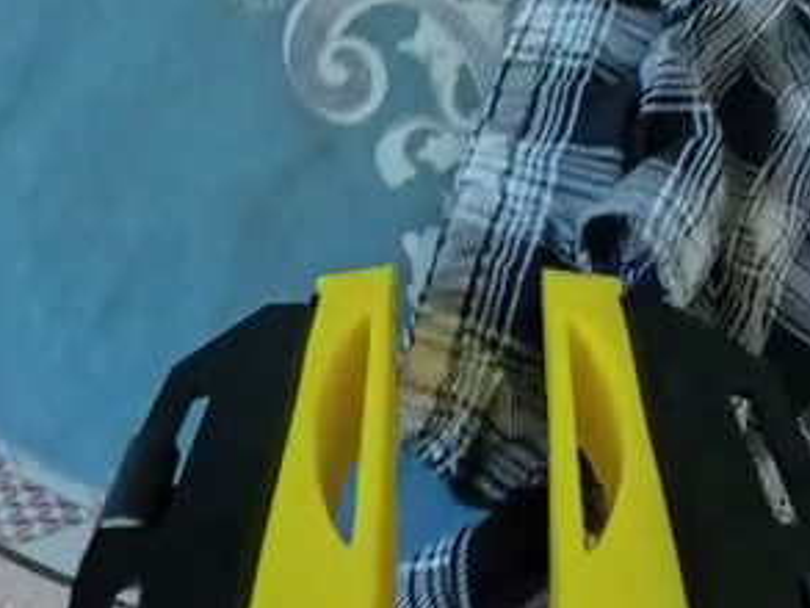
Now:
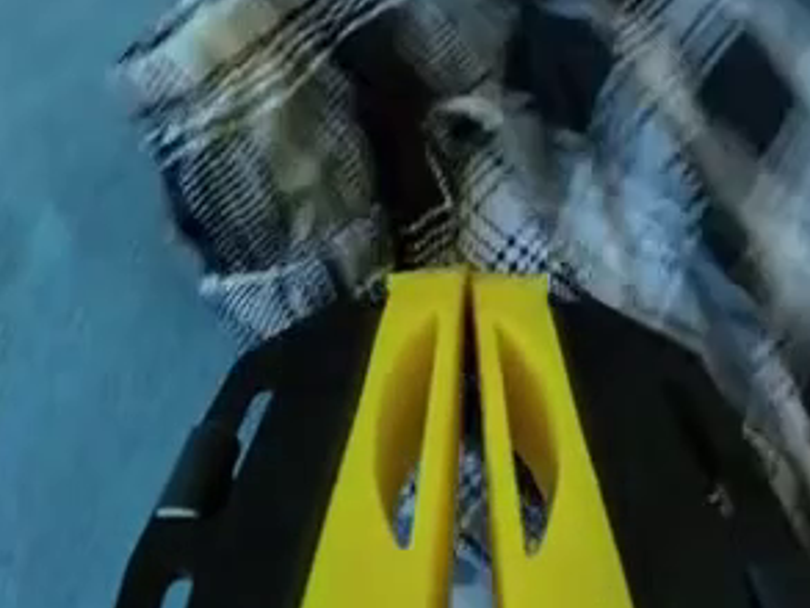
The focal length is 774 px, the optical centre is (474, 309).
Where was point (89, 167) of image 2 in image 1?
out of view
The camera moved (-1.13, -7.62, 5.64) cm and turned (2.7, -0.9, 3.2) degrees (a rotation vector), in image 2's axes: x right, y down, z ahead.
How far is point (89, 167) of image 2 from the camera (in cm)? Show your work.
In image 1: out of view, so can't triangulate
Estimated depth ≈ 16.9 cm
